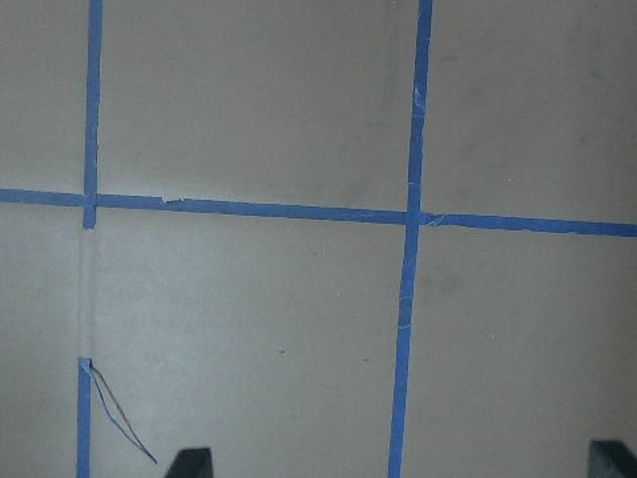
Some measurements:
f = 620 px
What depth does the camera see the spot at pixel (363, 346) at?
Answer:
Somewhere near 481 millimeters.
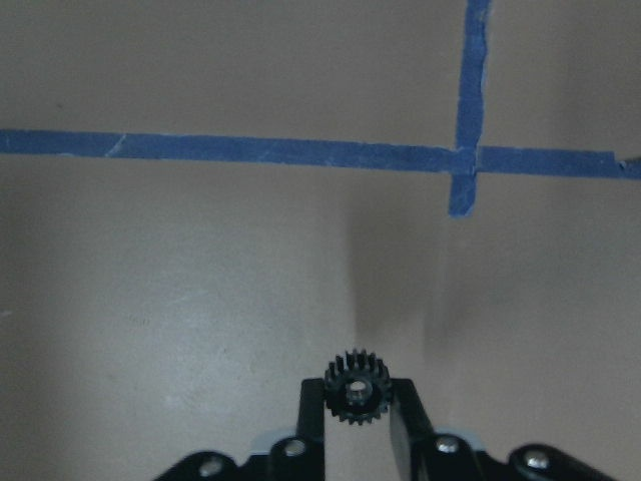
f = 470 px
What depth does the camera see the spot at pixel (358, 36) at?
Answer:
Somewhere near 177 millimeters.
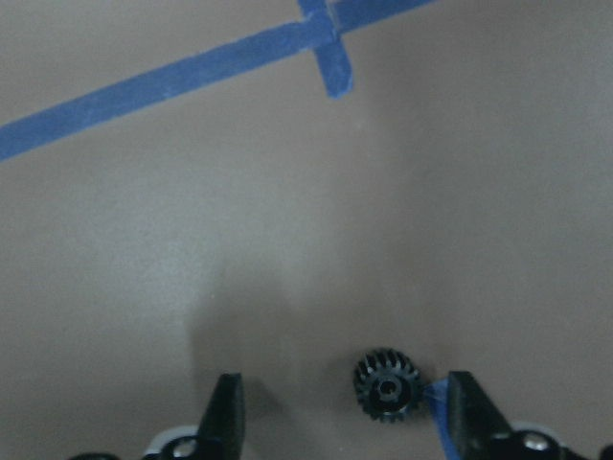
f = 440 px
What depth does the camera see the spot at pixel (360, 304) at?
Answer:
Somewhere near 151 millimeters.
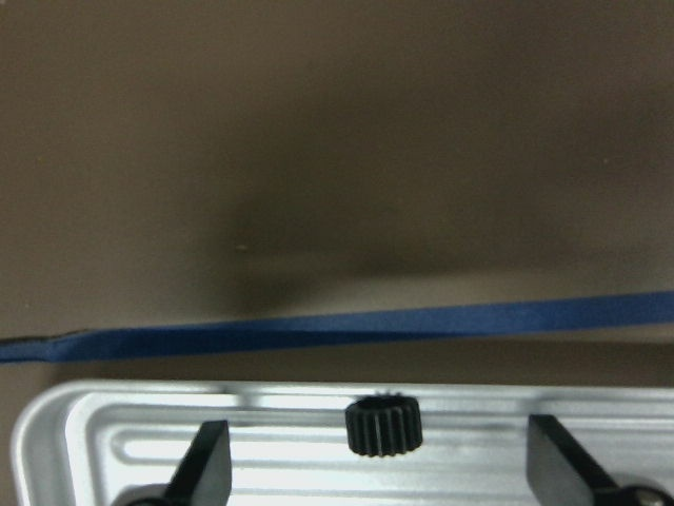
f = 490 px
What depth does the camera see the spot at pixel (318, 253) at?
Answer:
Somewhere near 147 millimeters.
